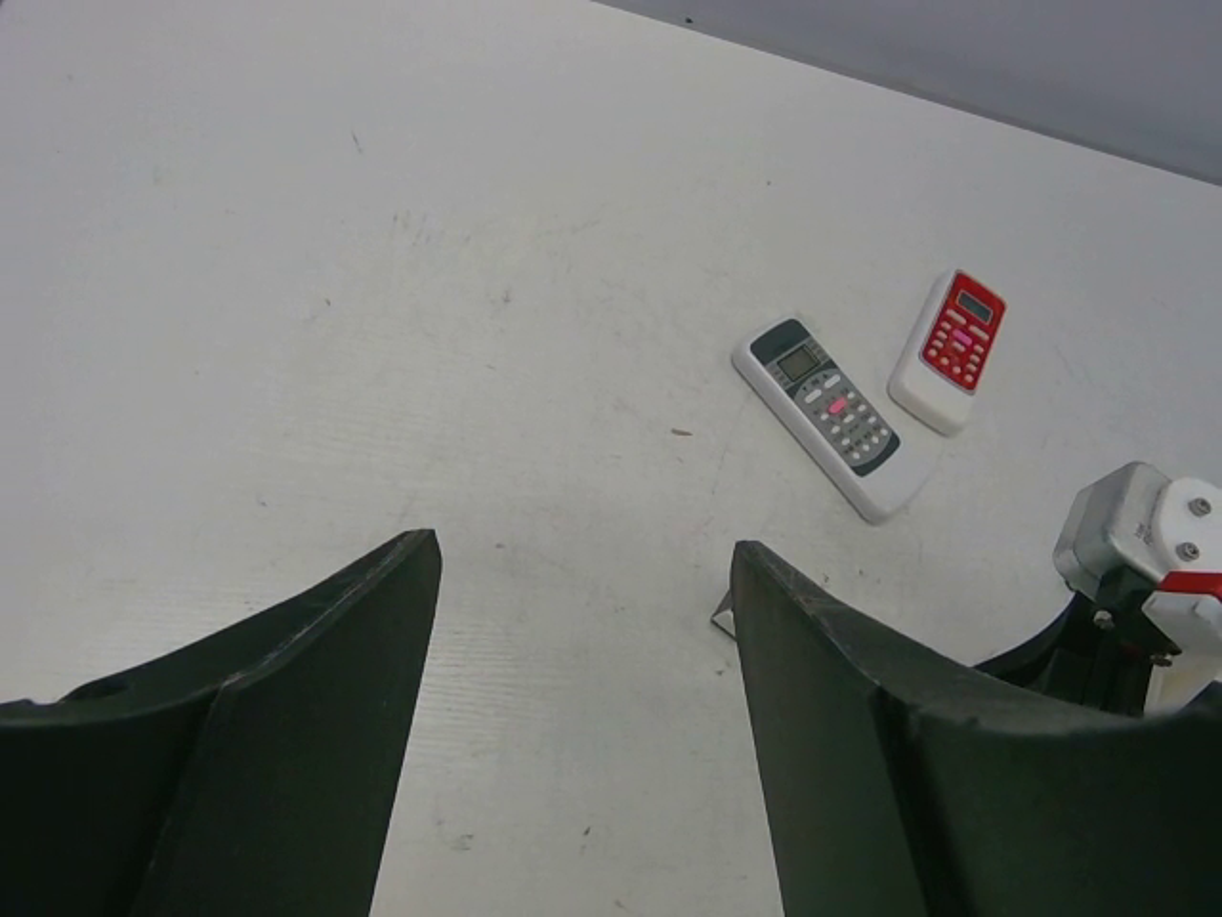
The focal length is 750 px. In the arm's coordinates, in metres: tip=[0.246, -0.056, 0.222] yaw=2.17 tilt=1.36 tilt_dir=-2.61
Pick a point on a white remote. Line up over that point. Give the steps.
White remote: pixel (936, 381)
Spot straight below the gripper: (457, 707)
Gap right in the image ≈ 0.276 m
Gap up in the image ≈ 0.211 m
Image right, in the arm's axes = (cos(yaw), sin(yaw)) = (cos(2.17), sin(2.17)) = (-0.564, 0.826)
Image up, in the arm's axes = (-sin(yaw), cos(yaw)) = (-0.826, -0.564)
Move = gap right * image right + gap up * image up = 0.276 * (-0.564, 0.826) + 0.211 * (-0.826, -0.564) = (-0.330, 0.109) m
New position = tip + move = (0.246, -0.056) + (-0.330, 0.109) = (-0.084, 0.053) m
Distance to move = sqrt((-0.330)^2 + 0.109^2) = 0.348 m
Lined up already (within 0.02 m)? 0.348 >= 0.02, so no
